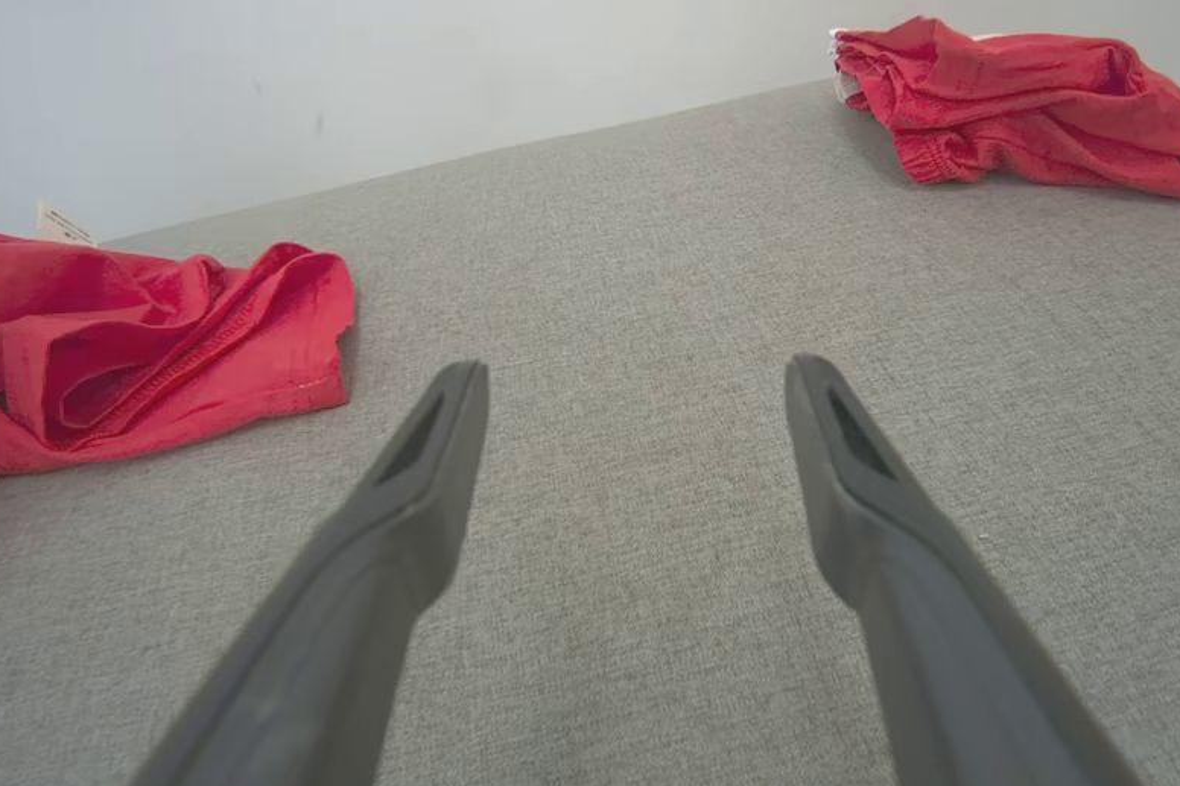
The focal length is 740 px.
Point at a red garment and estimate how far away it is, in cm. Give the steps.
Pixel: (1049, 104)
Edge pixels: (1047, 183), (1057, 35)
Span in pixels = √((1057 − 1047)² + (183 − 35)²) = 148 px
Real span ≈ 5.9 cm
Depth = focal length × real span / span in pixels = 740 × 5.9 / 148 = 29.5 cm
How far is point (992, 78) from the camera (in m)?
0.288
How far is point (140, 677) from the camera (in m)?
0.187
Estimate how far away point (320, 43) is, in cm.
55.3
